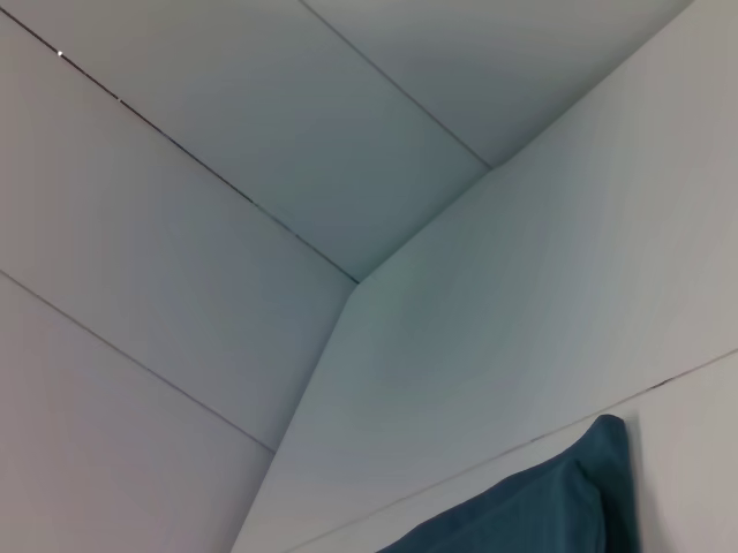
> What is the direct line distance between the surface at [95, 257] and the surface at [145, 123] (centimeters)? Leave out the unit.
26.5
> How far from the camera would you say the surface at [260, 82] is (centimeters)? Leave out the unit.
108.0
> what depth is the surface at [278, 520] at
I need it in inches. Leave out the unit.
34.9
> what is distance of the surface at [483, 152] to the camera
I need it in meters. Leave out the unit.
1.061
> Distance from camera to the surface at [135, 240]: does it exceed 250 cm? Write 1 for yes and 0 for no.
0
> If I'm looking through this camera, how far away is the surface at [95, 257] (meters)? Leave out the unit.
1.065
